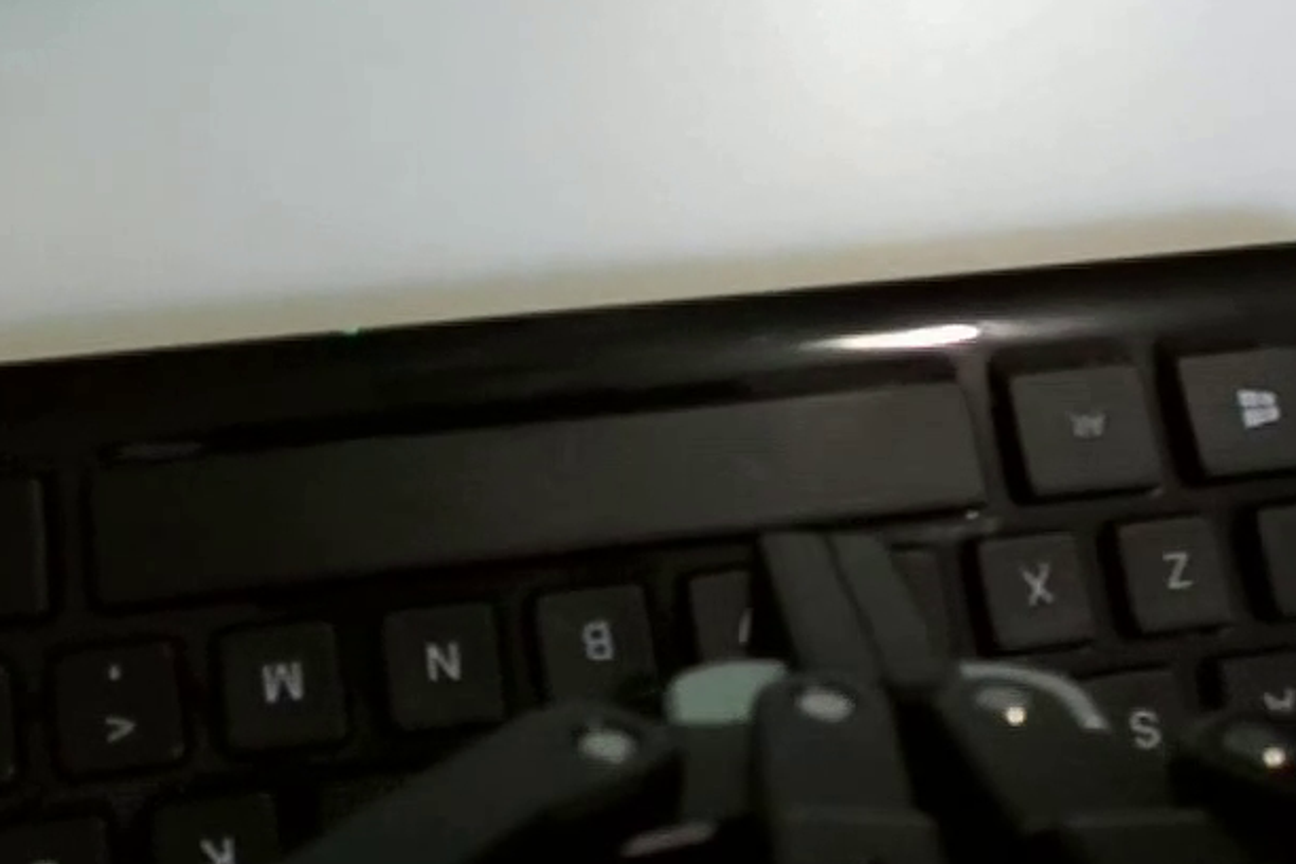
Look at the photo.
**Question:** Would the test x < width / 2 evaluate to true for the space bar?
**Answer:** yes

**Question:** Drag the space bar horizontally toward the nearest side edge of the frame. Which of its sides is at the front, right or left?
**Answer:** left

